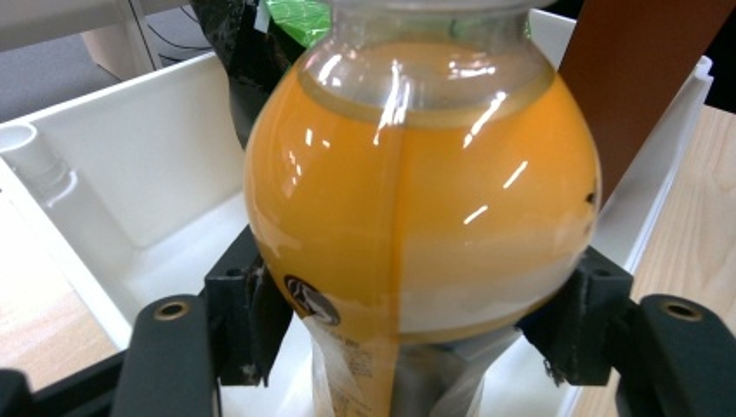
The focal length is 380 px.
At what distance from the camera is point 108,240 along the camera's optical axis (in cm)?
17.1

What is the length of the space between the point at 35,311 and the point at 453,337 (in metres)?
0.203

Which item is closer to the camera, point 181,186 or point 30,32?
point 181,186

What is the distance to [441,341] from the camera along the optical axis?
6.3 centimetres

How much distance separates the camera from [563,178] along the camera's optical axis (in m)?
0.058

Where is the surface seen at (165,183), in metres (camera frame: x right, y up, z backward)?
(-0.103, 0.013, -0.192)

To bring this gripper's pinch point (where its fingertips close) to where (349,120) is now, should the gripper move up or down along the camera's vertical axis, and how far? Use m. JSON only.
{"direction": "up", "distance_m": 0.020}

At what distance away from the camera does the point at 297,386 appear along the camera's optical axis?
154mm

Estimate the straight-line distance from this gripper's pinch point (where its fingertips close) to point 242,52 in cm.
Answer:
9.7

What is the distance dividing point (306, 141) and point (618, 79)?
0.170 m

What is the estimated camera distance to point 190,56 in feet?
5.562

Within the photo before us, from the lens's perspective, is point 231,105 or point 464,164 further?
point 231,105

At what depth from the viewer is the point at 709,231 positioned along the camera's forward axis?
0.229 meters

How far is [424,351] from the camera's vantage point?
0.065 meters

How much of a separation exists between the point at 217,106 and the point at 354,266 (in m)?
0.170

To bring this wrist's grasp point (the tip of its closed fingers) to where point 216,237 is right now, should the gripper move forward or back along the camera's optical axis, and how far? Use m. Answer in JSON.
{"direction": "forward", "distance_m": 0.093}

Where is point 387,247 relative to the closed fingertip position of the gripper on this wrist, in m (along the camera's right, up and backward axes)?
(-0.007, 0.002, 0.059)

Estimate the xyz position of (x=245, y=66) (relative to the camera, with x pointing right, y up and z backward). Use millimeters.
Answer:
(-49, 57, -151)

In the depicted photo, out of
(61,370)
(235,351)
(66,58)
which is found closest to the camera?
(235,351)

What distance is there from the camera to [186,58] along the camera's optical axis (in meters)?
1.675

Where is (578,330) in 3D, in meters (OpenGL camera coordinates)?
(0.040, -0.023, -0.071)

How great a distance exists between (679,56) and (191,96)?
0.215m

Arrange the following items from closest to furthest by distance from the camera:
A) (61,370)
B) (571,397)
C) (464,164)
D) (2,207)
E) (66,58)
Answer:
(464,164)
(571,397)
(61,370)
(2,207)
(66,58)

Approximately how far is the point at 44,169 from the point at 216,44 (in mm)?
80

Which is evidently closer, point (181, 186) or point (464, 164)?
point (464, 164)

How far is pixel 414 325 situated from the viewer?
0.060 meters

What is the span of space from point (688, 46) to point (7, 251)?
0.331m
